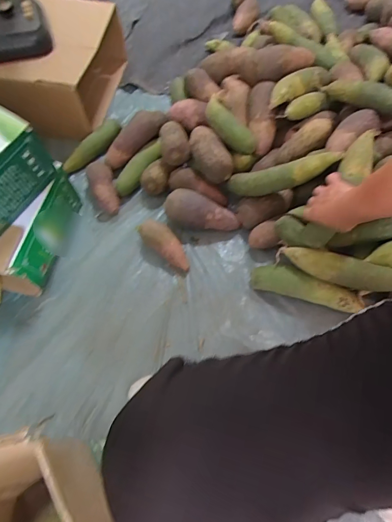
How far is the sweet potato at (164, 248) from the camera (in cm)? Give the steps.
Edge pixels: (138, 226), (189, 268)
Physical size ≈ 14.5 cm
Size in the image = √((189 − 138)² + (268 − 226)²) = 66 px
Focal length ≈ 340 px
Depth = focal length × physical size / size in the image = 340 × 14.5 / 66 = 74.7 cm
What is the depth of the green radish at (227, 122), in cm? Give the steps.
Edge pixels: (206, 107), (253, 152)
Physical size ≈ 15.2 cm
Size in the image = √((253 − 206)² + (152 − 107)²) = 65 px
Depth = focal length × physical size / size in the image = 340 × 15.2 / 65 = 79.5 cm
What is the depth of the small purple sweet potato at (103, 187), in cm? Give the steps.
Edge pixels: (95, 161), (110, 215)
Physical size ≈ 13.6 cm
Size in the image = √((110 − 95)² + (215 − 161)²) = 56 px
Depth = focal length × physical size / size in the image = 340 × 13.6 / 56 = 82.6 cm
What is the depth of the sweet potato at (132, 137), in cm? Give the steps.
Edge pixels: (106, 164), (159, 111)
Physical size ≈ 18.7 cm
Size in the image = √((159 − 106)² + (164 − 111)²) = 75 px
Depth = focal length × physical size / size in the image = 340 × 18.7 / 75 = 84.8 cm
